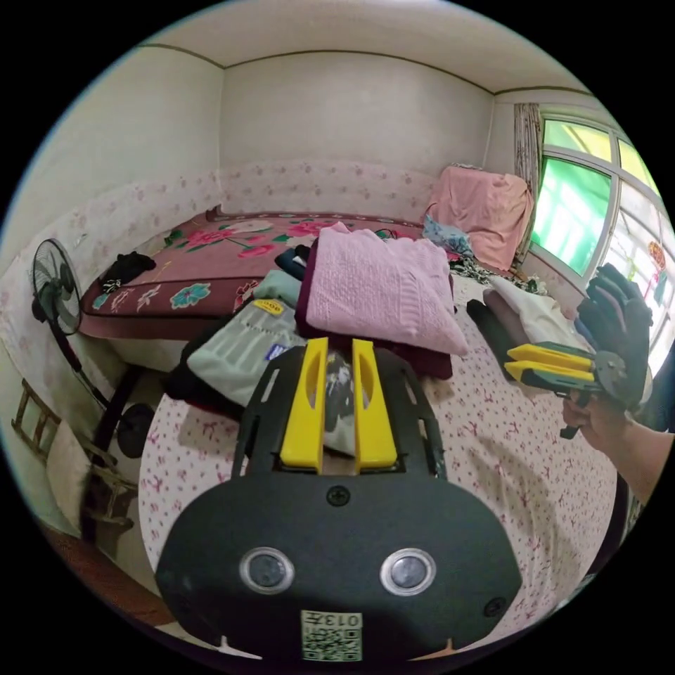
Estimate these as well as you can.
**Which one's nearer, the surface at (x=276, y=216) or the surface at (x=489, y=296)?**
the surface at (x=489, y=296)

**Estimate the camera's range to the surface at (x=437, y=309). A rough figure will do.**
about 25 cm

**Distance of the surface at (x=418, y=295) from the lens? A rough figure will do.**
about 25 cm

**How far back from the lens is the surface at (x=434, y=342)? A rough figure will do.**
about 26 cm

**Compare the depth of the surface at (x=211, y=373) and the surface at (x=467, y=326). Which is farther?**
the surface at (x=467, y=326)

